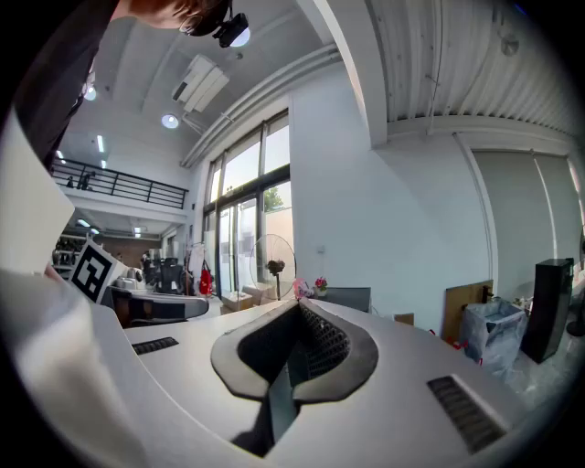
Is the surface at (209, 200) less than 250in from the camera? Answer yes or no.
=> Yes.
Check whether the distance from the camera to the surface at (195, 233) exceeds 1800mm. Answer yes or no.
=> Yes.
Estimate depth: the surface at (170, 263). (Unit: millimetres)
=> 2290mm.
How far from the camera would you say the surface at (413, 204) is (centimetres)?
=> The camera is 116.8cm from the surface at (413, 204).
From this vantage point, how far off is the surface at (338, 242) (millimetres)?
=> The surface at (338, 242) sits about 1546mm away.
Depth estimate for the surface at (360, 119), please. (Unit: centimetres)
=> Close to 149.4cm.
